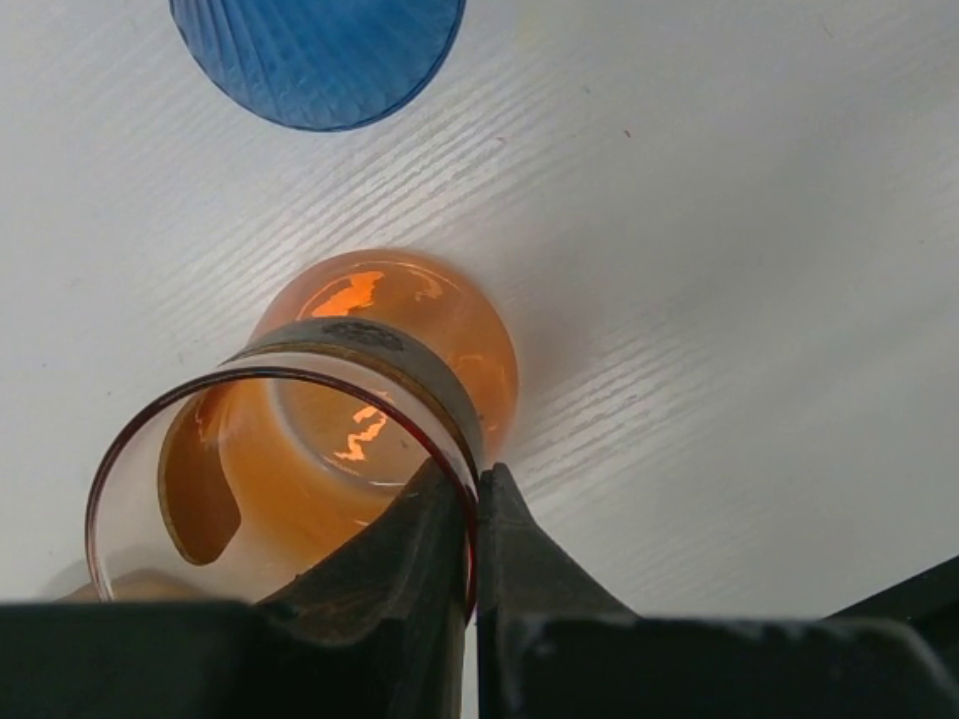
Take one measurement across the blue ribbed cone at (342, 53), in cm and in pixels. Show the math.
Physical size ≈ 8.2 cm
Opposite edges: (192, 53), (445, 53)
Size in pixels = 445 - 192 = 253 px
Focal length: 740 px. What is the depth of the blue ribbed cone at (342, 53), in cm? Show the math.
Distance from the camera = focal length × physical size / size in pixels = 740 × 8.2 / 253 = 24.0 cm
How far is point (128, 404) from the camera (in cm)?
26.9
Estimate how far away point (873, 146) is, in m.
0.232
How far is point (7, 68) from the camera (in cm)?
24.2
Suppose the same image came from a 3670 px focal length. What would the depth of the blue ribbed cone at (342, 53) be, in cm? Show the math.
Distance from the camera = focal length × physical size / size in pixels = 3670 × 8.2 / 253 = 118.9 cm
